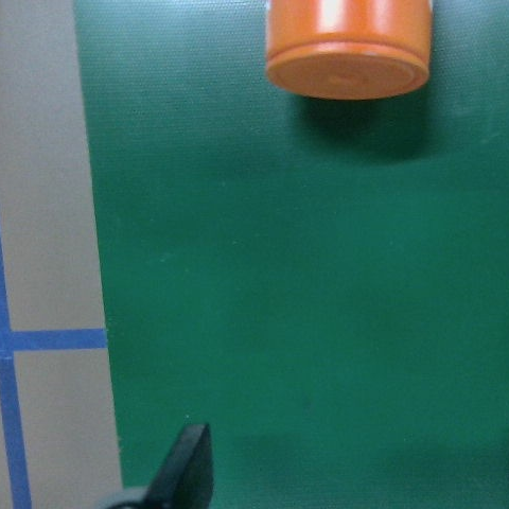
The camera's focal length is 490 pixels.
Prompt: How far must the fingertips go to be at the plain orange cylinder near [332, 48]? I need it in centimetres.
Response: Around 12 cm

